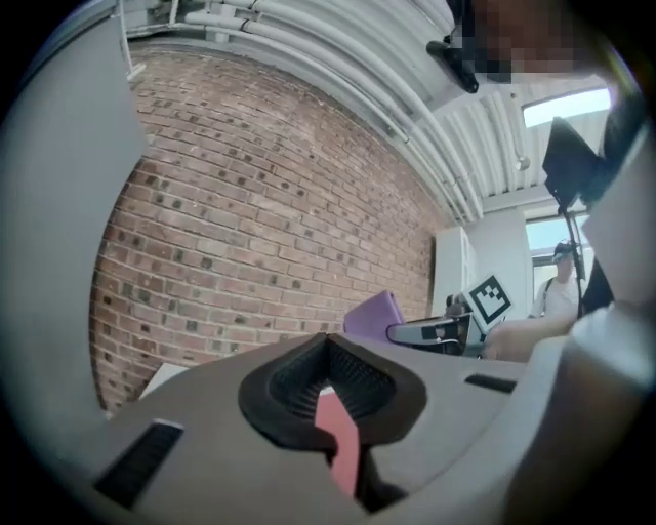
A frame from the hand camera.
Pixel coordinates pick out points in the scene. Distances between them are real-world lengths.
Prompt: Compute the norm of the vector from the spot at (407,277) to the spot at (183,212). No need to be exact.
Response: Around 1.38 metres.

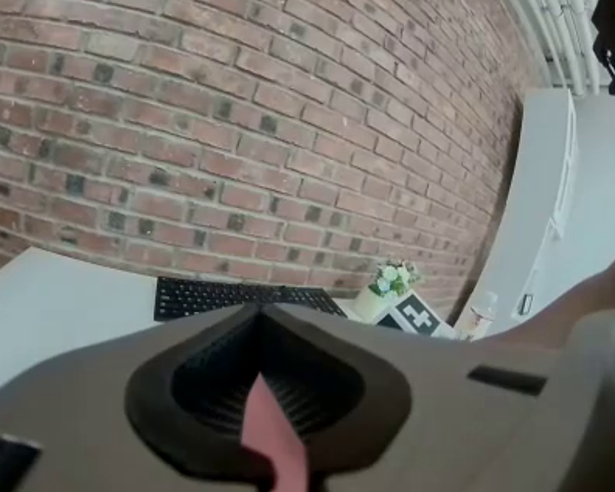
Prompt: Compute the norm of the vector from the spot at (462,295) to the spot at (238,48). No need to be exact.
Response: Around 1.60 metres.

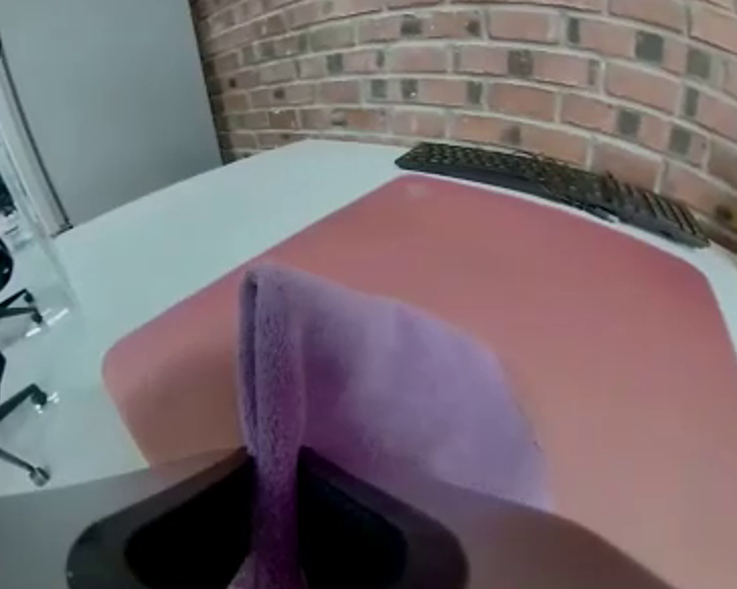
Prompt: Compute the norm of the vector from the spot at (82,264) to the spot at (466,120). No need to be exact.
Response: Around 0.63 metres.

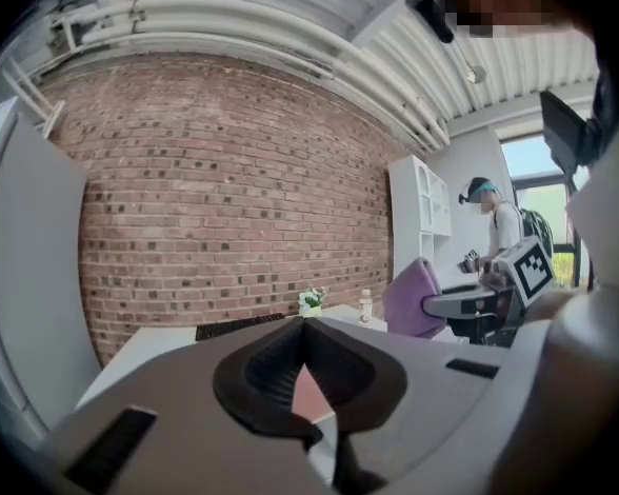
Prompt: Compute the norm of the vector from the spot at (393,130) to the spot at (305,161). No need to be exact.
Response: Around 1.51 metres.

